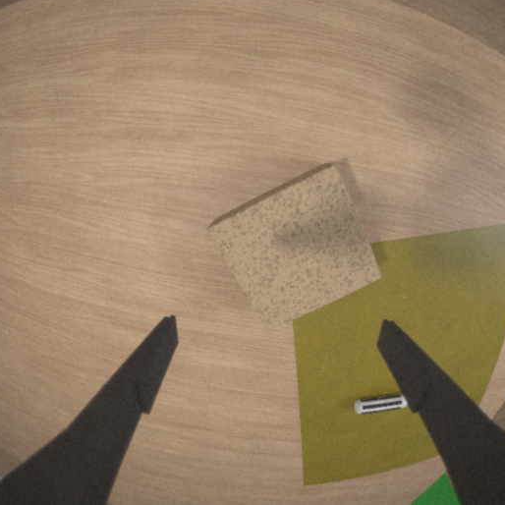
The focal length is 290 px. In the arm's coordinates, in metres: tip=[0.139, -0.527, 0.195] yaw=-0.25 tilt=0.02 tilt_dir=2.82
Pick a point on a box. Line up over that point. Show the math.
Box: at (297, 247)
Going straight down, the gripper lands at: (274, 250)
Error right in the image: about 0.015 m
Error up in the image: about 0.003 m
Image right, in the arm's axes = (cos(yaw), sin(yaw)) = (cos(-0.25), sin(-0.25)) = (0.969, -0.247)
Image up, in the arm's axes = (-sin(yaw), cos(yaw)) = (0.247, 0.969)
Move = error right * image right + error up * image up = 0.015 * (0.969, -0.247) + 0.003 * (0.247, 0.969) = (0.015, -0.001) m
New position = tip + move = (0.139, -0.527) + (0.015, -0.001) = (0.154, -0.528) m
Length of the move = sqrt(0.015^2 + (-0.001)^2) = 0.015 m
Already lined up (within 0.02 m)? 0.015 < 0.02, so yes
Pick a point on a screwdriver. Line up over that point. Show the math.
Screwdriver: at (379, 404)
Going straight down, the gripper lands at: (274, 250)
Error right in the image: about 0.130 m
Error up in the image: about -0.185 m
Image right, in the arm's axes = (cos(yaw), sin(yaw)) = (cos(-0.25), sin(-0.25)) = (0.969, -0.247)
Image up, in the arm's axes = (-sin(yaw), cos(yaw)) = (0.247, 0.969)
Move = error right * image right + error up * image up = 0.130 * (0.969, -0.247) + (-0.185) * (0.247, 0.969) = (0.080, -0.211) m
New position = tip + move = (0.139, -0.527) + (0.080, -0.211) = (0.219, -0.738) m
Length of the move = sqrt(0.080^2 + (-0.211)^2) = 0.226 m
Already lined up (within 0.02 m)? 0.226 >= 0.02, so no
